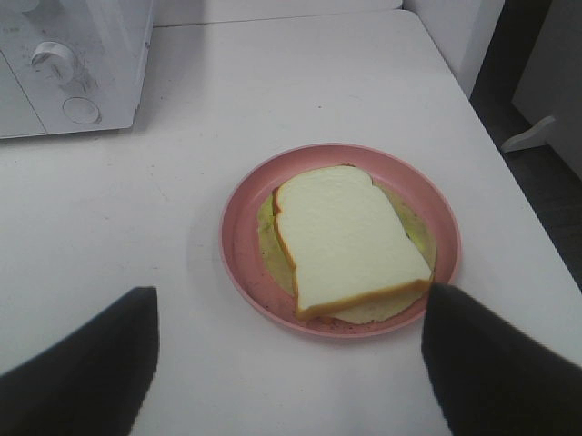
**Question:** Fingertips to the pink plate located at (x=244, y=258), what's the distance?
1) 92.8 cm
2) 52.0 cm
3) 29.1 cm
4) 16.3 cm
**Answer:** 3) 29.1 cm

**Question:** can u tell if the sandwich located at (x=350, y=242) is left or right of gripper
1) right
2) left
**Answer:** 1) right

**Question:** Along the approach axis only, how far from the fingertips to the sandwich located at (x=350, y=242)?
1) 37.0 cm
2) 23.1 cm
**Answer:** 2) 23.1 cm

